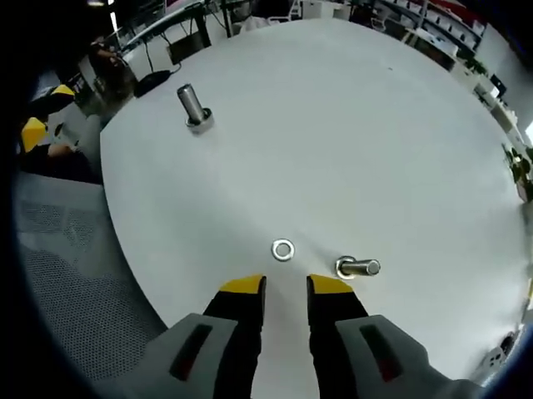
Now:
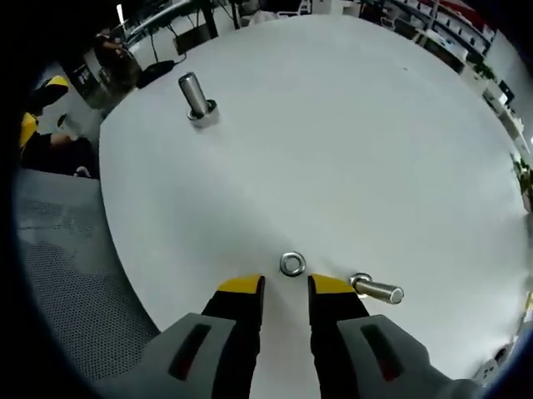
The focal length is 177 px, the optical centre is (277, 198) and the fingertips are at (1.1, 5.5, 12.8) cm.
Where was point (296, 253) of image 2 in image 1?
[286, 240]
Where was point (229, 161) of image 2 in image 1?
[224, 163]
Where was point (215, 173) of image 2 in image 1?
[212, 174]
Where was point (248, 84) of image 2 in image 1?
[240, 92]
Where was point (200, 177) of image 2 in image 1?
[198, 178]
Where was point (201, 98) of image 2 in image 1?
[197, 107]
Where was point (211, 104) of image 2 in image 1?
[206, 112]
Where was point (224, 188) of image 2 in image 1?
[220, 187]
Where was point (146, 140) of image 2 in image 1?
[147, 146]
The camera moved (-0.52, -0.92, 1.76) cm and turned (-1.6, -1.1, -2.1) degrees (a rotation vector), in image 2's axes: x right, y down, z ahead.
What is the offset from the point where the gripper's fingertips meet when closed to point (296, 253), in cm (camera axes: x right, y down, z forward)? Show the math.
Match in image 1: (286, 240)
Lens distortion: small
Without the rotation = (286, 240) rotated by (1.6, 1.1, 2.1) degrees = (288, 235)
Shift in y = 235 - 253 = -18 px
Pixels from centre = 235 - 198 = 37 px
Depth = (focal length × move down - pixels from centre × move ahead) / shift = (177 × (-0.92) - 37 × 1.76) / (-18) = (-162.84 - 65.12) / (-18) = -227.96 / (-18) = 12.7 cm
Right of the camera ≈ 1.3 cm
Down from the camera ≈ 4.1 cm
From the fingertips = (right, down, depth) - fingertips = (1.3, 4.1, 12.7) - (1.1, 5.5, 12.8) = (0.2, -1.4, -0.1) cm
Between the fingers? maybe
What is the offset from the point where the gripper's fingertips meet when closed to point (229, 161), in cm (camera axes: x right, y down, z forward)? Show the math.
Match in image 1: (224, 163)
Lens distortion: small
Without the rotation = (224, 163) rotated by (1.6, 1.1, 2.1) degrees = (229, 156)
Shift in y = 156 - 161 = -5 px, too small to triangulate
Depth ≈ 16.2 cm
Right of the camera ≈ -4.6 cm
Down from the camera ≈ -3.6 cm
From the fingertips = (right, down, depth) - fingertips = (-4.6, -3.6, 16.2) - (1.1, 5.5, 12.8) = (-5.7, -9.1, 3.4) cm
Between the fingers? no
